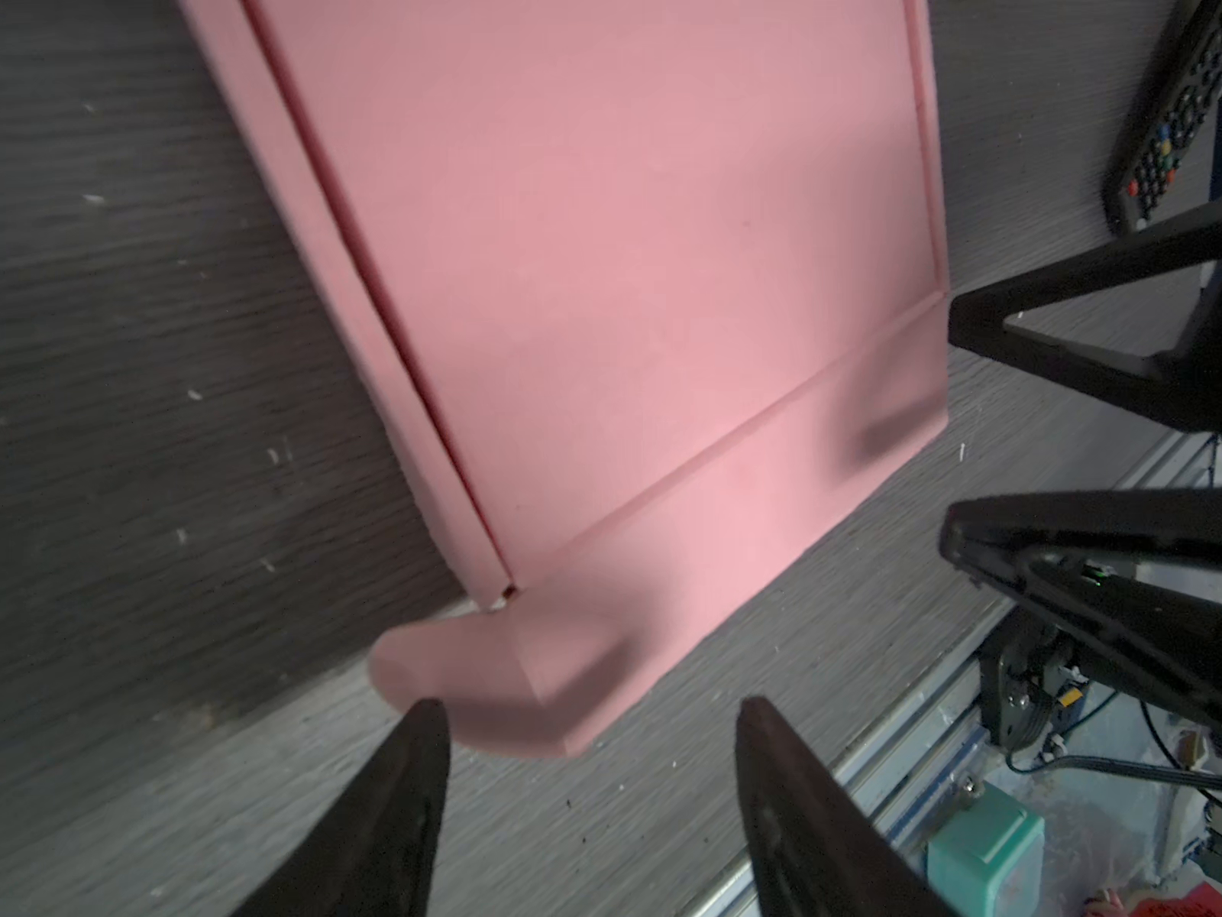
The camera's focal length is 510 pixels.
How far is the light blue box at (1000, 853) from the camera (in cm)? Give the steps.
Actual span ≈ 6.0 cm
Endpoints: (928, 848), (1041, 856)
Apparent span = √((1041 - 928)² + (856 - 848)²) = 113 px
Distance = focal length × actual span / apparent span = 510 × 6.0 / 113 = 27.1 cm
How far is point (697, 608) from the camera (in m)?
0.12
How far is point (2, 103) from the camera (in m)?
0.08
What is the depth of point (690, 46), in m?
0.10
